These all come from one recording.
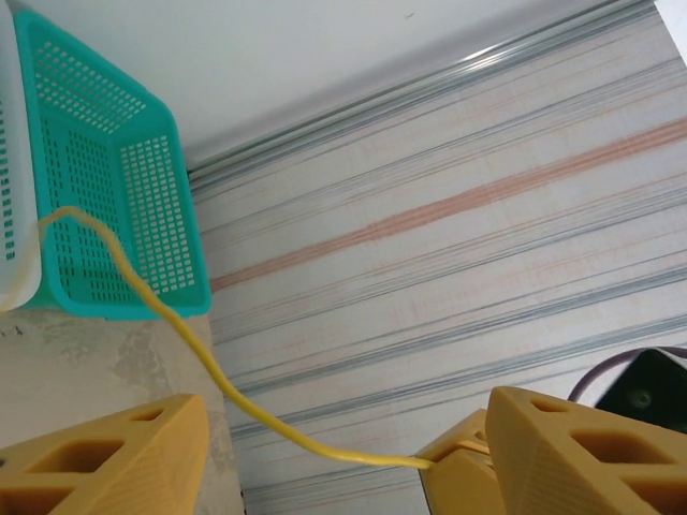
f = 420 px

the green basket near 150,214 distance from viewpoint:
65.2 centimetres
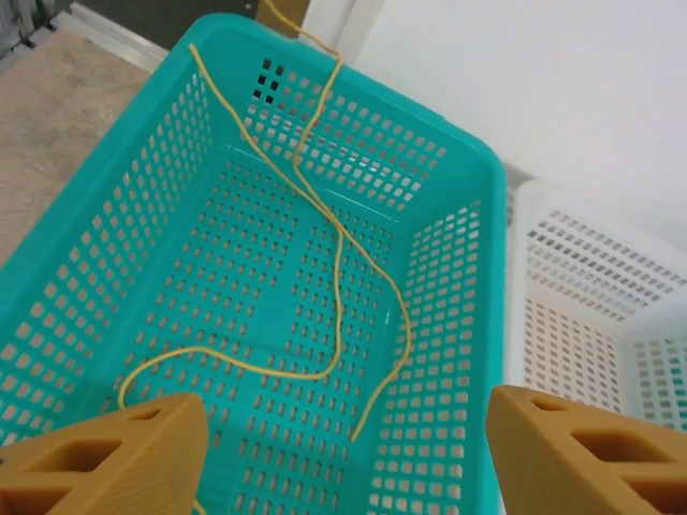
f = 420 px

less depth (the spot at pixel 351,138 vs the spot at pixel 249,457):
The spot at pixel 249,457
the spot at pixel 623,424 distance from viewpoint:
7.1 centimetres
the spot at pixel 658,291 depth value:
41.5 centimetres
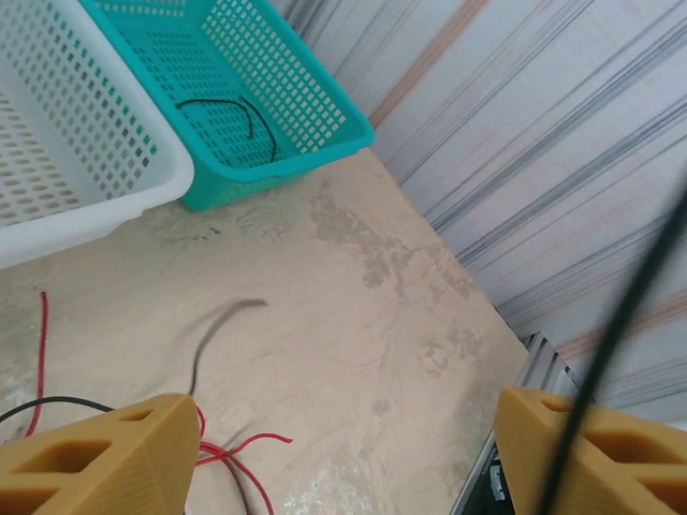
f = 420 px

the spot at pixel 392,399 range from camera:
45.5 centimetres
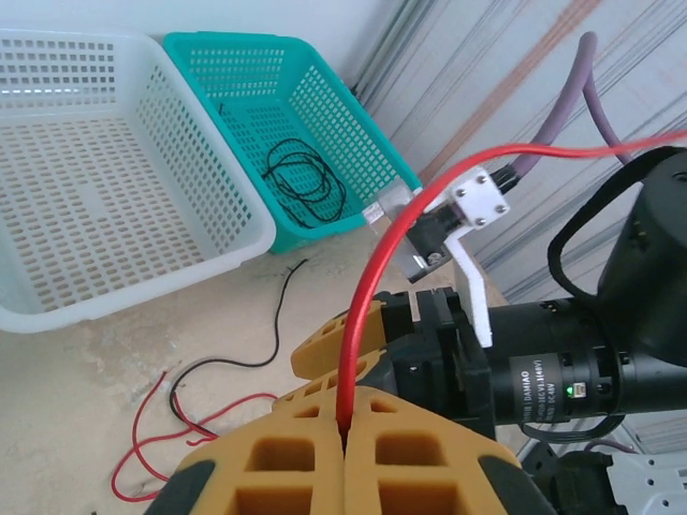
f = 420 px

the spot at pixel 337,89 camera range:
68.1 centimetres
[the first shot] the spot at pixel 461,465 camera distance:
13.0 centimetres
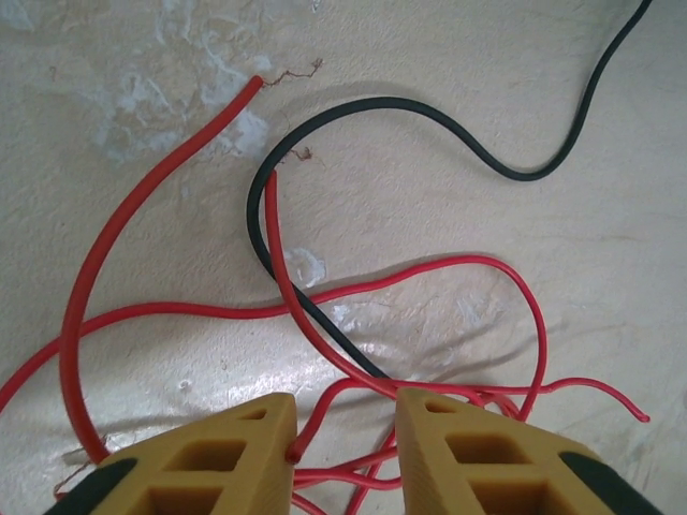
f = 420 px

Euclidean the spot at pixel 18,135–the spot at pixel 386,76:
9.7 centimetres
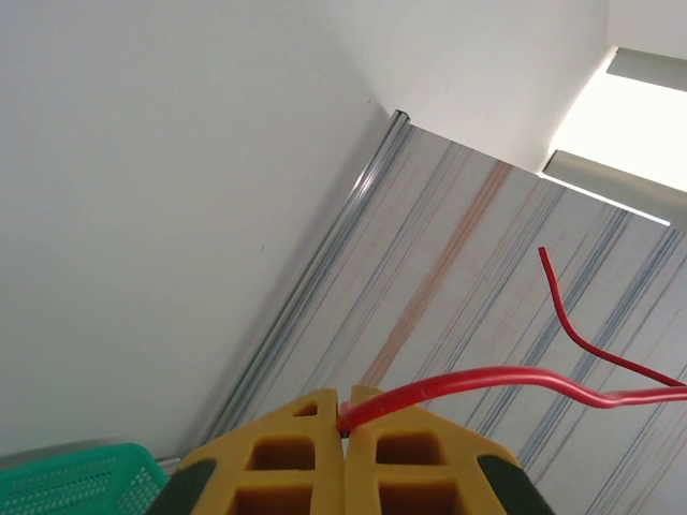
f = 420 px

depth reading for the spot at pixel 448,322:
80.9 centimetres
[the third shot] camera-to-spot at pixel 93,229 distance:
25.9 centimetres
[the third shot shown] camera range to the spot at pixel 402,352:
50.1 centimetres
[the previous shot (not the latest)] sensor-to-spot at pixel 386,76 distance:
12.8 centimetres
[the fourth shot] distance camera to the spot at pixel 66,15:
53.5 centimetres
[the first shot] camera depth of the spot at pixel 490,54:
78.6 centimetres
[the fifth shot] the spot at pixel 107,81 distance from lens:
9.7 centimetres
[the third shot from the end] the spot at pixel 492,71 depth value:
73.1 centimetres
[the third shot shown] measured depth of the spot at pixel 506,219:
69.0 centimetres
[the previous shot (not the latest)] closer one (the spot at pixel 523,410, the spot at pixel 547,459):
The spot at pixel 547,459
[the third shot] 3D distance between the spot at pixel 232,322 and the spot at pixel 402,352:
21.3 centimetres
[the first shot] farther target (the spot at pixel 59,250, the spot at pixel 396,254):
The spot at pixel 396,254
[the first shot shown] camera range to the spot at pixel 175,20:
60.7 centimetres
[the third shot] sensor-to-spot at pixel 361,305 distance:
50.3 centimetres
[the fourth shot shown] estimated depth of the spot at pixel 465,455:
6.3 centimetres
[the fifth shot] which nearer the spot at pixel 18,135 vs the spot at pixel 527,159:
The spot at pixel 18,135
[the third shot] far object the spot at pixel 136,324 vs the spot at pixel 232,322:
The spot at pixel 232,322
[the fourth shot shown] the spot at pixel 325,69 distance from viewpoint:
68.7 centimetres
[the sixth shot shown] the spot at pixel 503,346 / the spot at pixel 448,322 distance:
10.9 centimetres
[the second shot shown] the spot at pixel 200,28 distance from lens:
28.7 centimetres
